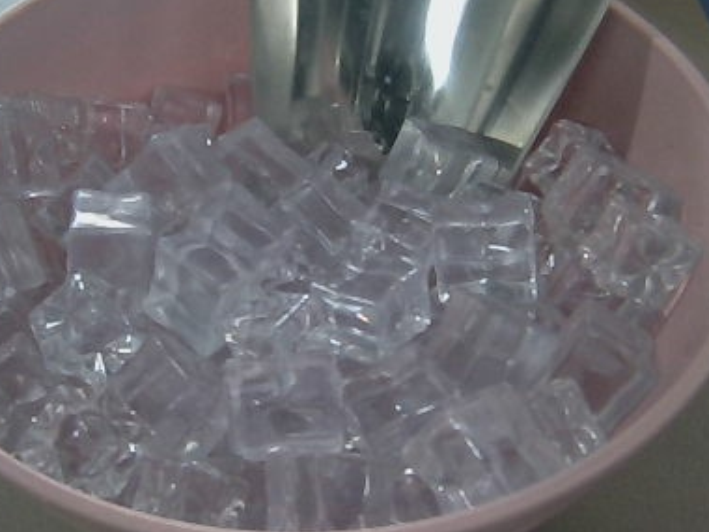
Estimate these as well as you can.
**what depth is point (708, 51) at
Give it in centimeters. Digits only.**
39.2

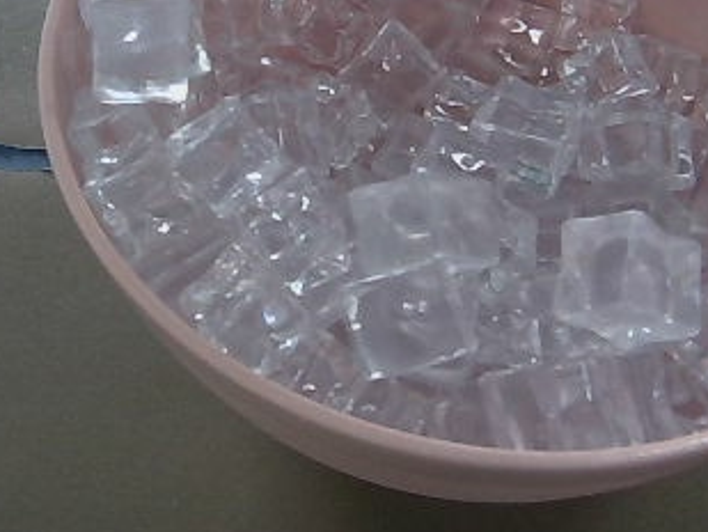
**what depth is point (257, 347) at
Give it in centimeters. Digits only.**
21.2

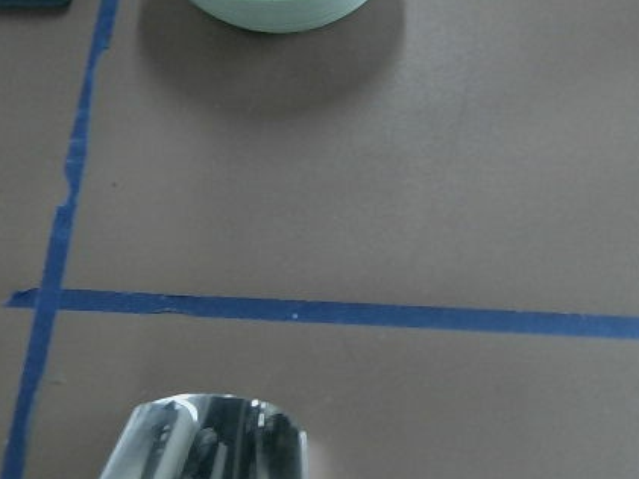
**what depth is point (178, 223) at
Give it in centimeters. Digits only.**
33.4

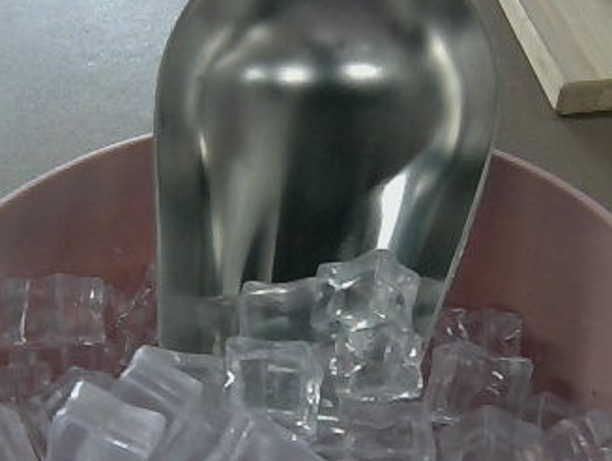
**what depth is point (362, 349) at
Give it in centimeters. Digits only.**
21.6

